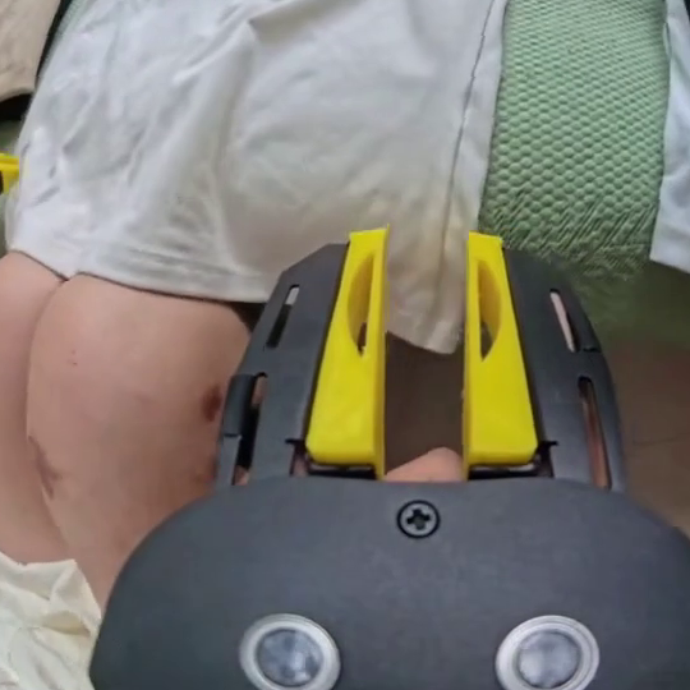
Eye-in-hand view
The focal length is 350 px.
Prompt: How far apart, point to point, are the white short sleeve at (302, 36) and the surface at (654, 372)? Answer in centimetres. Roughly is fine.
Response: 91 centimetres

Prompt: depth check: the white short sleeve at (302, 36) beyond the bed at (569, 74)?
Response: Yep

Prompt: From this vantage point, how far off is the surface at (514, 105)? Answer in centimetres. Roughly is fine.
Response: 17 centimetres

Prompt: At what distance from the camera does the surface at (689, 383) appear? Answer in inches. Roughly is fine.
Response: 24 inches

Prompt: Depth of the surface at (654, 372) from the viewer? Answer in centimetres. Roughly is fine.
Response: 62 centimetres

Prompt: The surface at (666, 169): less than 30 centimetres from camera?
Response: Yep

